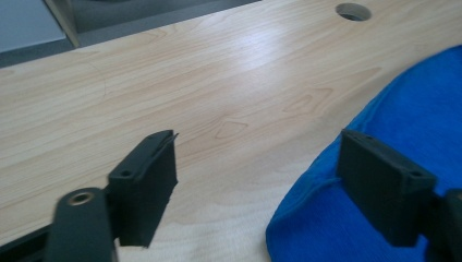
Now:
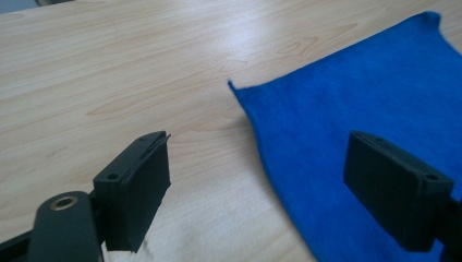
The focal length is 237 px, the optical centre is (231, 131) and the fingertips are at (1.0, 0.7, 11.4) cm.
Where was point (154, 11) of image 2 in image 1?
[149, 61]
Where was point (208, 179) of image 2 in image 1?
out of view
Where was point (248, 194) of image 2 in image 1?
out of view
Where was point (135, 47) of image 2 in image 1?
[123, 107]
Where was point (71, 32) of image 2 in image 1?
[58, 90]
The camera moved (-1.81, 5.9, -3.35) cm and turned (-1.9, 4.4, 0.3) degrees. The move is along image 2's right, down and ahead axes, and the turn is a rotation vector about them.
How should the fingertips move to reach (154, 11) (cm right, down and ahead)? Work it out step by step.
In image 1: (149, 61)
Lens distortion: small
Without the rotation = (149, 61) rotated by (1.9, -4.4, -0.3) degrees = (127, 51)
Shift in y = 51 - 11 = 40 px
Pixels from centre = 51 - 131 = -80 px
Depth = (focal length × move down - pixels from centre × move ahead) / shift = (237 × 5.9 - (-80) × (-3.35)) / 40 = (1398.3 - 268) / 40 = 1130.3 / 40 = 28.3 cm
Right of the camera = (x - centre x) × depth / focal length = (154 - 231) × 28.3 / 237 = -9.2 cm
Down from the camera = (y - centre y) × depth / focal length = (11 - 131) × 28.3 / 237 = -14.3 cm
From the fingertips = (right, down, depth) - fingertips = (-9.2, -14.3, 28.3) - (1.0, 0.7, 11.4) = (-10.2, -15.0, 16.9) cm
Would closing now pinch that exact spot? no
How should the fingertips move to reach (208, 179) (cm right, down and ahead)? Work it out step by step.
In image 1: out of view, so can't triangulate
Depth by eye ≈ 17.4 cm
Right of the camera = (x - centre x) × depth / focal length = (208 - 231) × 17.4 / 237 = -1.7 cm
Down from the camera = (y - centre y) × depth / focal length = (179 - 131) × 17.4 / 237 = 3.5 cm
From the fingertips = (right, down, depth) - fingertips = (-1.7, 3.5, 17.4) - (1.0, 0.7, 11.4) = (-2.7, 2.8, 6.0) cm
Would closing now pinch that exact spot? no
